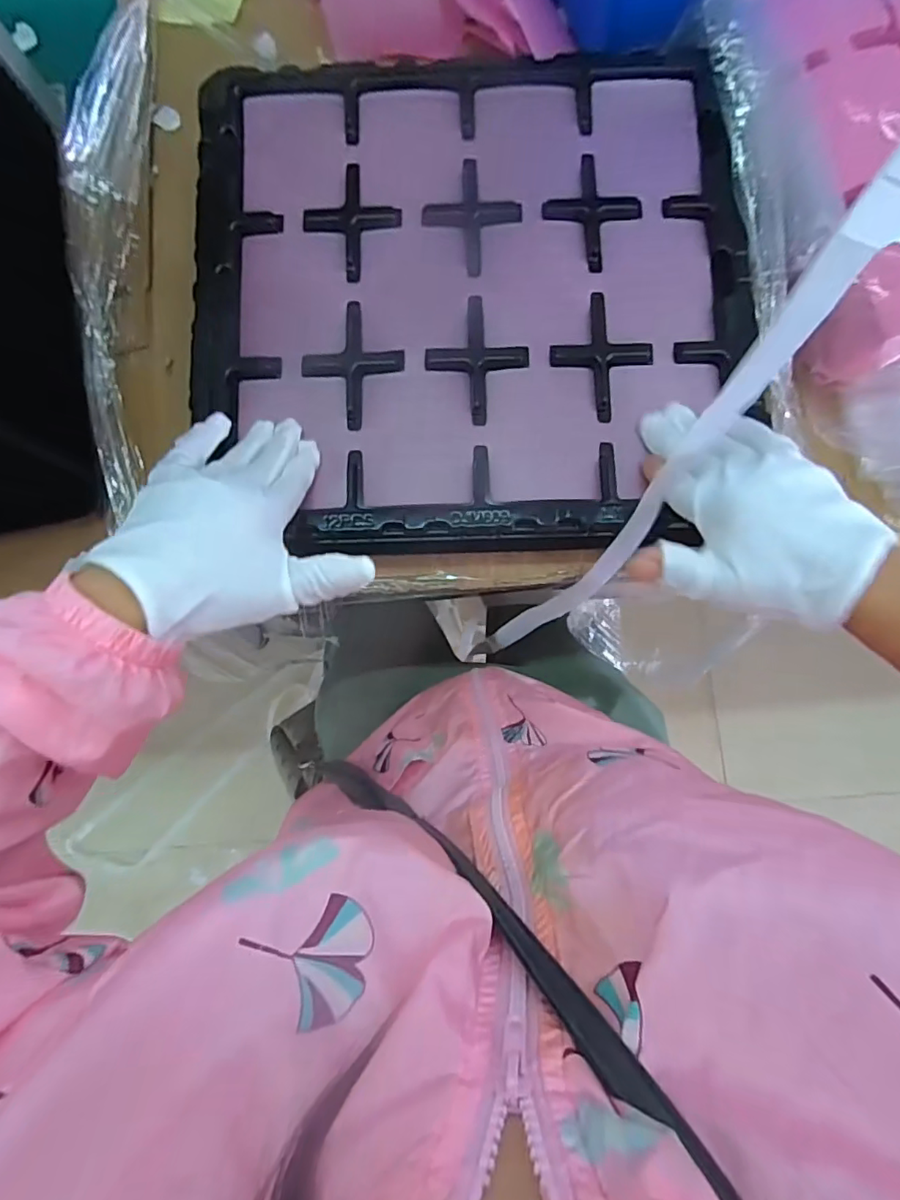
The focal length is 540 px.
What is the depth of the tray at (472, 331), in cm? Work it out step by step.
Edge pixels: (195, 313), (756, 313)
Real size ≈ 37.6 cm
Size in pixels = 756 - 195 = 561 px
Depth = focal length · real size / size in pixels = 540 · 37.6 / 561 = 36.2 cm
